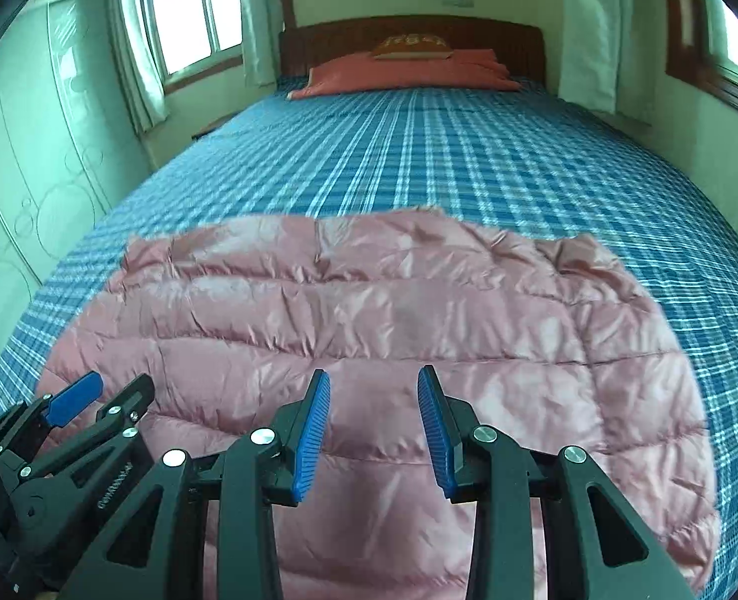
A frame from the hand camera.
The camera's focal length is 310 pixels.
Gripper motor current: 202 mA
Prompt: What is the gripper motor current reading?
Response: The gripper motor current is 202 mA.

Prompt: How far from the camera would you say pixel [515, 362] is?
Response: About 17.2 cm.

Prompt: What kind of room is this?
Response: A bedroom

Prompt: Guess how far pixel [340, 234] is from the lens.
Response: Around 25.8 cm.

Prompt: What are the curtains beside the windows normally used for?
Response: Blocking light and giving privacy

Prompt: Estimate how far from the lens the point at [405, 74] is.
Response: Depth: 98.3 cm.

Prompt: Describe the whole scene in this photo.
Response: Black robot grippers with blue finger pads reach in from the bottom of the view over a shiny pink quilted item spread out flat. Beyond it are more covers and pillows near a wooden headboard, with windows and curtains on both sides.

